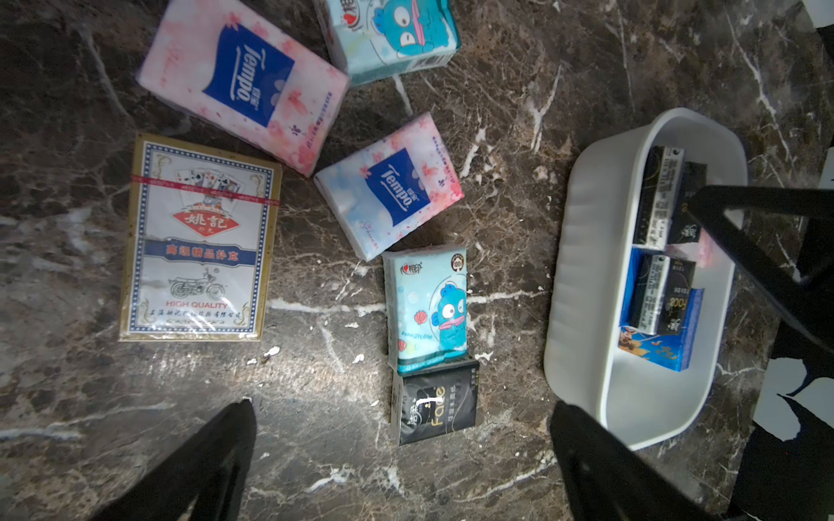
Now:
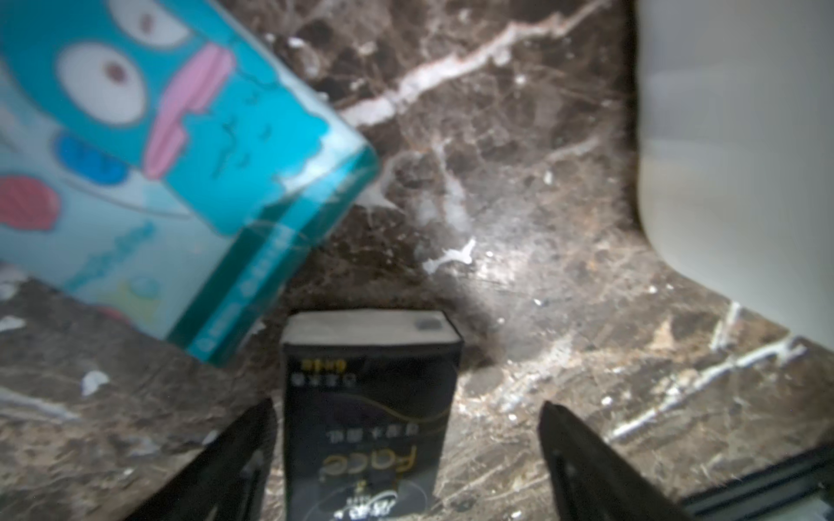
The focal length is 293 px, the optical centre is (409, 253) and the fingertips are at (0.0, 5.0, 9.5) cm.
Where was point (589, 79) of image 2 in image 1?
[536, 312]
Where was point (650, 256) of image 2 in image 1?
[544, 382]
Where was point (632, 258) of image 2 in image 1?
[537, 381]
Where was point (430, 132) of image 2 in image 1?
[492, 311]
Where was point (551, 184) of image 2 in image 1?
[519, 341]
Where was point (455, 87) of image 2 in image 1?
[502, 301]
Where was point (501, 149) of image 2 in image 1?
[509, 323]
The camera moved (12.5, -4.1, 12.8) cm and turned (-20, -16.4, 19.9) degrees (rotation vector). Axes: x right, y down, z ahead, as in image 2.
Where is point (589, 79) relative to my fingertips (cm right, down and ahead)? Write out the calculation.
In image 1: (536, 312)
Lens distortion: small
Corrected for the turn = (536, 312) rotated by (20, 16.4, -19.9) degrees = (653, 137)
Shift in x = 653 - 589 = 64 px
Pixels from centre = 653 - 409 = 244 px
Depth = (focal length * move right - pixels from centre * move ahead) / shift = (293 * 12.5 - 244 * 12.8) / 64 = (3662.5 - 3123.2) / 64 = 539.3 / 64 = 8.4 cm
Right of the camera ~ 5.2 cm
Down from the camera ~ -4.7 cm
Offset = (right, down, depth) - fingertips = (5.2, -4.7, 8.4) - (0.0, 5.0, 9.5) = (5.2, -9.7, -1.1) cm
Between the fingers? no
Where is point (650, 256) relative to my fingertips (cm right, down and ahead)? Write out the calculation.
In image 1: (544, 382)
Lens distortion: small, but non-square pixels can throw off triangulation
Estimated depth ~ 11.2 cm
Right of the camera = (x - centre x) * depth / focal length = (650 - 409) * 11.2 / 293 = 9.2 cm
Down from the camera = (y - centre y) * depth / focal length = (256 - 253) * 11.2 / 293 = 0.1 cm
Offset = (right, down, depth) - fingertips = (9.2, 0.1, 11.2) - (0.0, 5.0, 9.5) = (9.2, -4.9, 1.7) cm
Between the fingers? no
